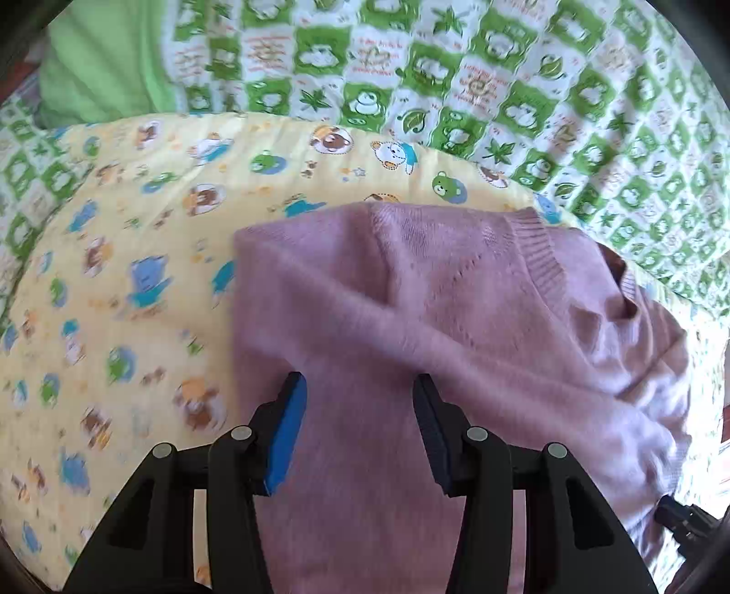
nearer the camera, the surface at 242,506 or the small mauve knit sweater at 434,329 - The surface at 242,506.
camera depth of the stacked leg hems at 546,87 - No stacked leg hems in view.
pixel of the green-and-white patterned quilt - 502,82
